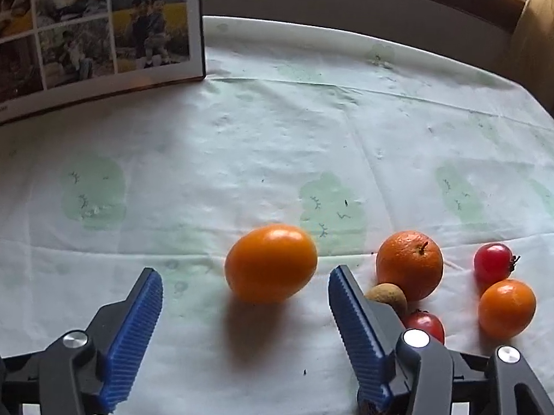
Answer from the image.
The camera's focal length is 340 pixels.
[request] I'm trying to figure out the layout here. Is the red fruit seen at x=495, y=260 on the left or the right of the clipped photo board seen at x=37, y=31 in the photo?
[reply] Right.
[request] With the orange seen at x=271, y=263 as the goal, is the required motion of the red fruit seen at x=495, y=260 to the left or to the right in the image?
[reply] Left.
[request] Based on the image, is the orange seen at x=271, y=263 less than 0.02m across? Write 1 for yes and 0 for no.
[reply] 0
